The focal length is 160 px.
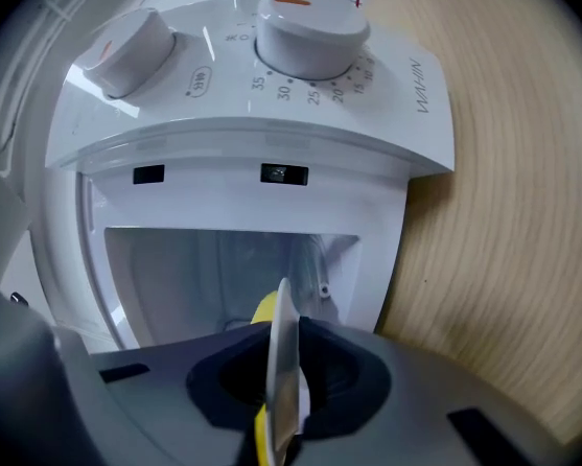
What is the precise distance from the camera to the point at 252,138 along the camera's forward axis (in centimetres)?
5.6

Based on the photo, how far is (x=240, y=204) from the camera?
7.7cm

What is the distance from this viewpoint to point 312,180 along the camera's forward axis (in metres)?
0.079

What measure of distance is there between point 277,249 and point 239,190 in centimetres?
25.8

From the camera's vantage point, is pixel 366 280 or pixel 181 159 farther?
pixel 366 280

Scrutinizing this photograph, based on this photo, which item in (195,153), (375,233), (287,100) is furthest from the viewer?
(375,233)

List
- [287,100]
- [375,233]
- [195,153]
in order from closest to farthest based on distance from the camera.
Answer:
[287,100] → [195,153] → [375,233]

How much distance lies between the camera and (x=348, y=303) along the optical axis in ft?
0.325

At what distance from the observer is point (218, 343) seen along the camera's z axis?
0.062 m

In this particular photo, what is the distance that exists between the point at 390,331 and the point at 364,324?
0.032 meters

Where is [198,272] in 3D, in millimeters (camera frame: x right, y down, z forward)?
(-168, 69, 257)

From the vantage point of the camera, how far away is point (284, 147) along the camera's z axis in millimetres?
63

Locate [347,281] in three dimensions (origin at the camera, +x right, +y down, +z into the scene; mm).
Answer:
(39, 34, 102)

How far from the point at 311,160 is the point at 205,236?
0.259m

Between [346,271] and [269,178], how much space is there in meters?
0.079

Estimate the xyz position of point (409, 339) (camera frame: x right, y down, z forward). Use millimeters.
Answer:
(88, 79, 86)

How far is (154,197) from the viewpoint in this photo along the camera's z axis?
2.78 inches

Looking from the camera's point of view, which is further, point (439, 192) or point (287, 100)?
point (439, 192)

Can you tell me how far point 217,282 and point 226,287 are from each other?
0.028m

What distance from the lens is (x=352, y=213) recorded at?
0.085 m

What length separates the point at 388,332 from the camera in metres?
0.109

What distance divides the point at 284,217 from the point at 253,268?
0.908 feet

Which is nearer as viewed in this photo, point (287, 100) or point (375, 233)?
point (287, 100)
